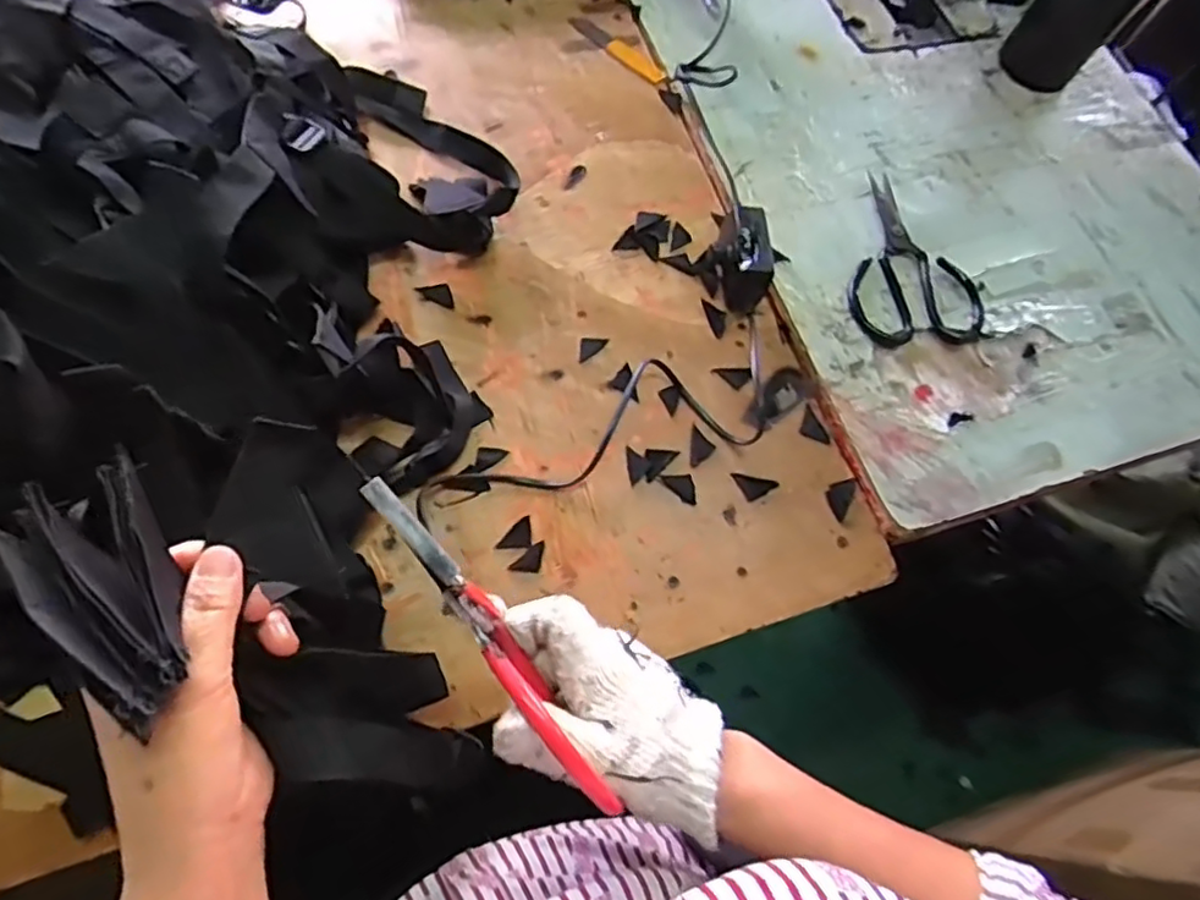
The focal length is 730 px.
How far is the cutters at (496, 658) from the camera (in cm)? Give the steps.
Edge pixels: (375, 477), (620, 815)
Physical size parallel to the image plane ≈ 19.8 cm
Apparent size = sqrt((620 - 375)^2 + (815 - 477)^2) = 417 px
Depth = focal length * physical size / apparent size = 730 * 19.8 / 417 = 34.7 cm
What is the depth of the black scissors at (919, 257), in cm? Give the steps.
Edge pixels: (868, 181), (985, 322)
Physical size parallel to the image plane ≈ 15.6 cm
Apparent size = sqrt((985 - 868)^2 + (322 - 181)^2) = 183 px
Depth = focal length * physical size / apparent size = 730 * 15.6 / 183 = 62.2 cm
